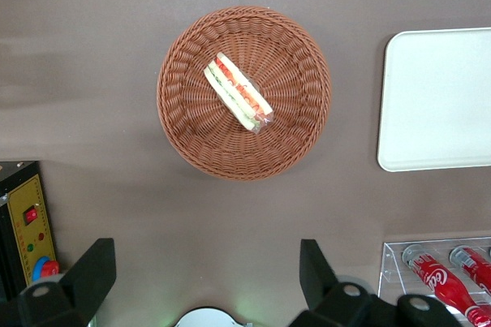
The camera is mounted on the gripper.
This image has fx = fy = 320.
Prompt: The sandwich must be brought in line with the gripper. Does it move left or right in the image?
Response: left

Prompt: In the picture, does the basket near (190, 131) sit to the left or to the right of the jaws of the gripper?
Response: left

Prompt: Approaching the sandwich: gripper down or up in the image?
Response: up

